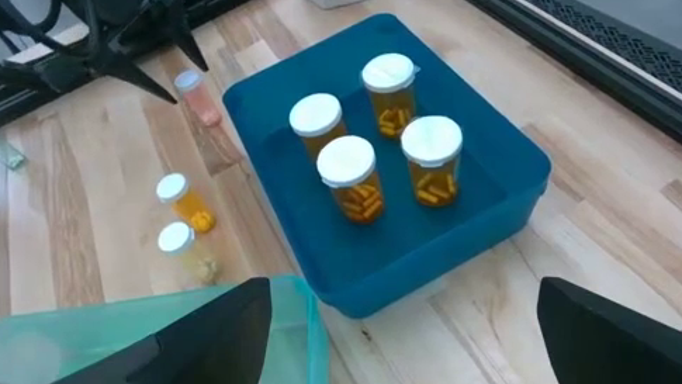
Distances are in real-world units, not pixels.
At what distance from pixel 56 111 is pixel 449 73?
1.788 ft

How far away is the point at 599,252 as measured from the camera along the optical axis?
0.331m

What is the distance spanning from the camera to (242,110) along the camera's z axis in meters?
0.469

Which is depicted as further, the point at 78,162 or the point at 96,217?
the point at 78,162

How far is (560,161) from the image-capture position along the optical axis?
1.277 feet

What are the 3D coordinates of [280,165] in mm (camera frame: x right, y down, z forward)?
(-61, -26, 469)

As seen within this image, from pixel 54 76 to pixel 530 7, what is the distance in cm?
47.5

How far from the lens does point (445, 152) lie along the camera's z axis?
334 mm

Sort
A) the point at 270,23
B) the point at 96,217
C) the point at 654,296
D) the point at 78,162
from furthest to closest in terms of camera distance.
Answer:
the point at 270,23 → the point at 78,162 → the point at 96,217 → the point at 654,296

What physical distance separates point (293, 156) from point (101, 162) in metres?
0.249

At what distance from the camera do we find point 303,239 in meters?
0.402

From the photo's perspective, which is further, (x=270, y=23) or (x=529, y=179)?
(x=270, y=23)

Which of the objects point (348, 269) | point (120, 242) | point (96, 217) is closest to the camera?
point (348, 269)

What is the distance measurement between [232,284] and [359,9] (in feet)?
1.440

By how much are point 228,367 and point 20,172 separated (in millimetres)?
631

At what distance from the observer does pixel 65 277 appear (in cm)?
45.4

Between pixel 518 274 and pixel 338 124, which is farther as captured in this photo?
pixel 338 124

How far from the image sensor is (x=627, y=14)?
1.994 m

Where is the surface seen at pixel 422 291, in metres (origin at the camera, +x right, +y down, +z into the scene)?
(0.063, 0.077, 0.347)

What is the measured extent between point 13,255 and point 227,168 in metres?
0.247

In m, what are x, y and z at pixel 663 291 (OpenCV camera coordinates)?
(0.223, 0.069, 0.303)

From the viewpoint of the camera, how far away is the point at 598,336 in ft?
0.257

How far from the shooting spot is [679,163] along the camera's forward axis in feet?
1.177
